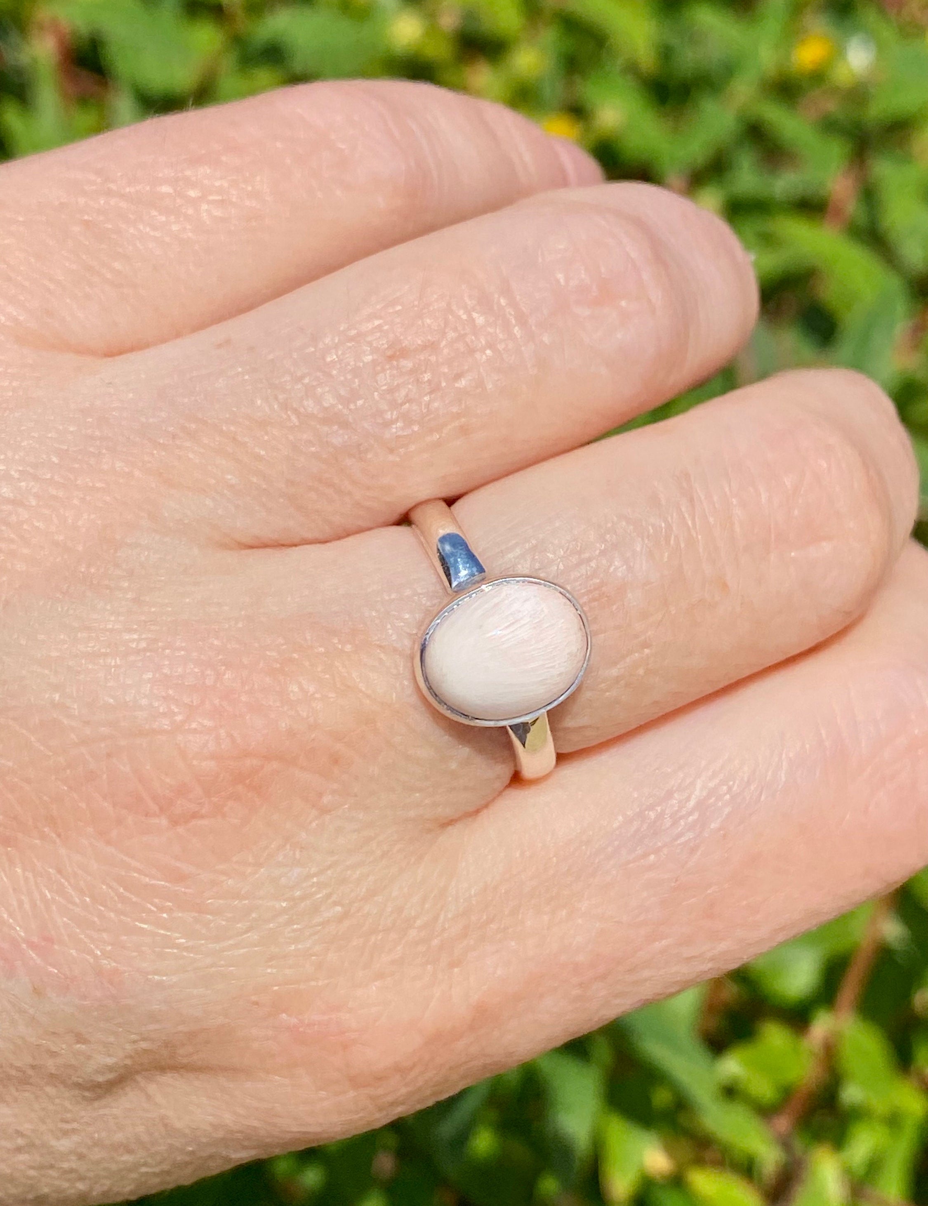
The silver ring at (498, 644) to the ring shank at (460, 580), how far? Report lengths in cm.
0.6 centimetres
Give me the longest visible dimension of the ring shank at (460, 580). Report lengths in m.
0.020 metres
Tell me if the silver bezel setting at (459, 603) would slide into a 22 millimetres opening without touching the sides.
Yes
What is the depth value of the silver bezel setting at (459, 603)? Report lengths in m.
0.105 metres
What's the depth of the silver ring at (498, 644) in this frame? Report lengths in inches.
4.1 inches
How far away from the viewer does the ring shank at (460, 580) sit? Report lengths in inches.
4.2 inches
